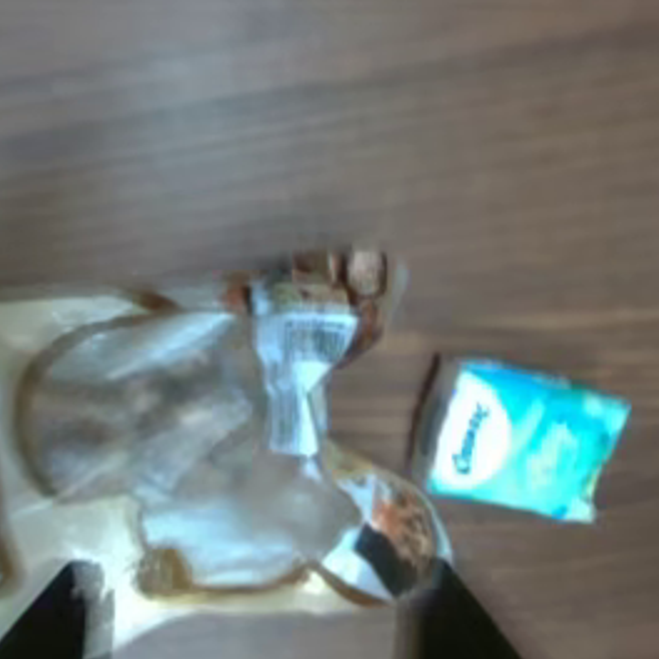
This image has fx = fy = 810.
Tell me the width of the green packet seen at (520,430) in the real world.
About 7.2 centimetres
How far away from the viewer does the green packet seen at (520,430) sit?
About 31.2 centimetres
